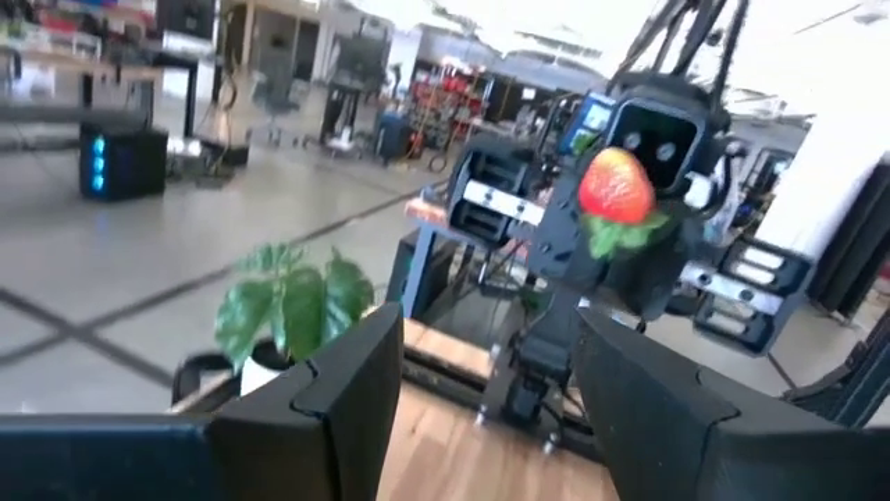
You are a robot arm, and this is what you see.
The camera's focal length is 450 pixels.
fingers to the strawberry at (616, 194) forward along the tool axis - 2 in
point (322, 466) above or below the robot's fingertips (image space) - below
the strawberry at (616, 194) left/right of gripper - right
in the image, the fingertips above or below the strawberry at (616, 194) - below
